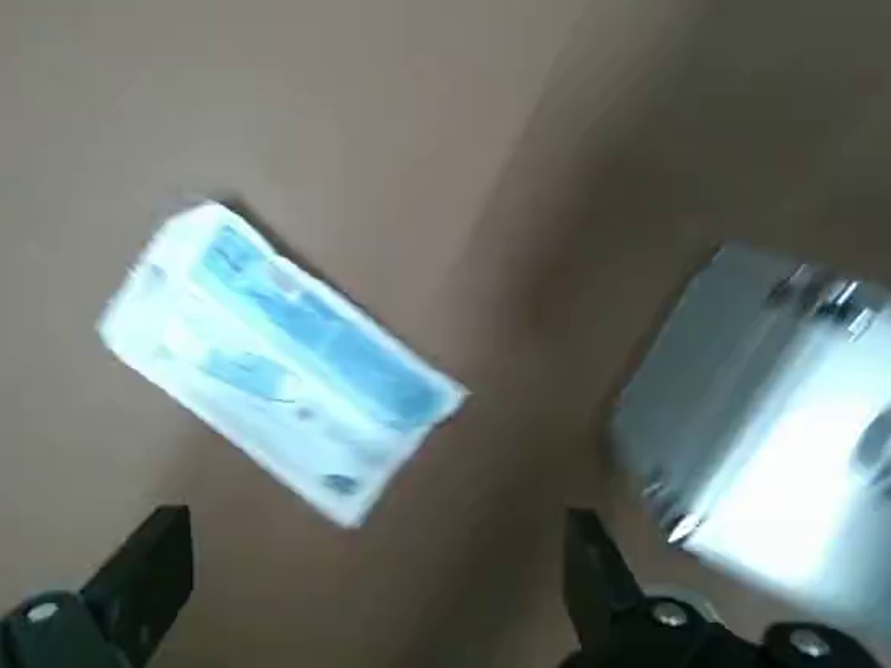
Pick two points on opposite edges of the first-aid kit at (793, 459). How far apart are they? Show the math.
Actual span ≈ 16.6 cm
Edges: (754, 585), (850, 278)
Span in the image = √((850 - 754)² + (585 - 278)²) = 322 px
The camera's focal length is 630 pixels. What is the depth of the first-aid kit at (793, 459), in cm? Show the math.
Depth = focal length · actual span / span in the image = 630 · 16.6 / 322 = 32.5 cm
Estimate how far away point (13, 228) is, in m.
0.467
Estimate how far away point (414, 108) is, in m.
0.433
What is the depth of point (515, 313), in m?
0.462
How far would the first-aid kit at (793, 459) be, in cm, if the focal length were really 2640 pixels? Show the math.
Depth = focal length · actual span / span in the image = 2640 · 16.6 / 322 = 136.1 cm
